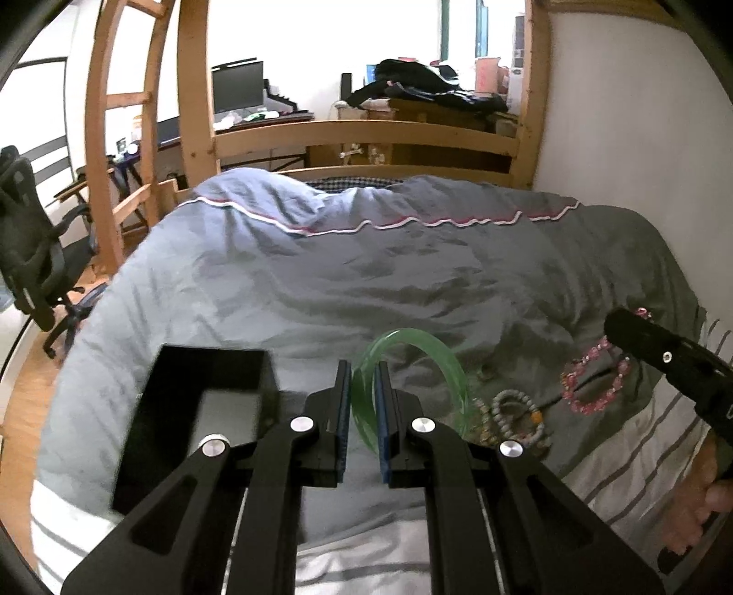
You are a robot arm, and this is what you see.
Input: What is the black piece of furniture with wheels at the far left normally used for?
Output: Sitting on, such as at a desk
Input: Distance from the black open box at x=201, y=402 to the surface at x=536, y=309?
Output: 17.0 inches
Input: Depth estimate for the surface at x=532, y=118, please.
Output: 28.2 inches
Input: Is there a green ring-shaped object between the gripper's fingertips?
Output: Yes, a green ring is between the fingertips.
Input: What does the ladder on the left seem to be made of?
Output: Wood
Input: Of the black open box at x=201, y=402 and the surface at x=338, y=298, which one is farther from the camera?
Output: the surface at x=338, y=298
